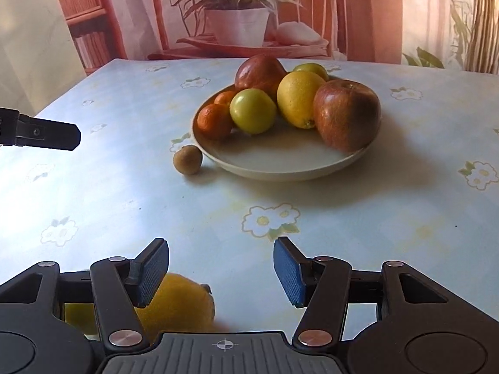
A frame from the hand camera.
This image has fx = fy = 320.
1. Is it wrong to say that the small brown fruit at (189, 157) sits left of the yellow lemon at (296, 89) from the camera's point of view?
No
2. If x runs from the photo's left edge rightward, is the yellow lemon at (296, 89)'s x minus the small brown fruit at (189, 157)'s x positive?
Yes
